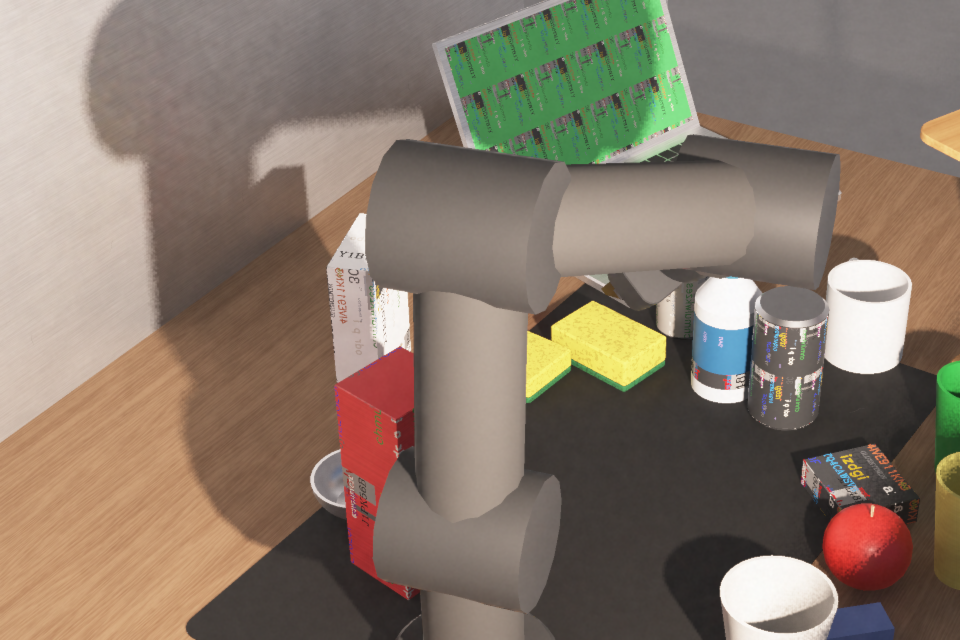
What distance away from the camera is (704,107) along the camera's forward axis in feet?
13.416

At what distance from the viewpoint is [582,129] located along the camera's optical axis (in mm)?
1934

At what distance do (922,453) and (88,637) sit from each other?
0.750 metres

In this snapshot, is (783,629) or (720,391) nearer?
(783,629)

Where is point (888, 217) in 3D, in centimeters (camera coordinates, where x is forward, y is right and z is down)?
(187.2, 45.6, -11.4)

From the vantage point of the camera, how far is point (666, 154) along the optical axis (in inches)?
77.92

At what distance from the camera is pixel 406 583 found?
1.196 metres

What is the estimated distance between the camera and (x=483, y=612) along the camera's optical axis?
120.4 centimetres

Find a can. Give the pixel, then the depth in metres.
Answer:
(787,357), 1.506 metres

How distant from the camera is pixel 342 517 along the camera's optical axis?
4.745 feet

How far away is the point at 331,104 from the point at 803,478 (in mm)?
709

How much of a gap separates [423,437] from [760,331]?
18.54 inches

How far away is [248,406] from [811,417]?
53.2 centimetres

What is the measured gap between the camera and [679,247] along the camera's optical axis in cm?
115.3

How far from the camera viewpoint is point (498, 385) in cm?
111.4

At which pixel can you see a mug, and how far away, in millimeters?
[866, 324], 1596 millimeters

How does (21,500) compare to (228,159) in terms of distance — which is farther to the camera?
(228,159)

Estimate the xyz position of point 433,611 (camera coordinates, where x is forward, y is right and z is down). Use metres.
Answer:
(1.216, -0.034, 0.211)

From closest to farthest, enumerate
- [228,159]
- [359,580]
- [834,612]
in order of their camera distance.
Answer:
[834,612], [359,580], [228,159]
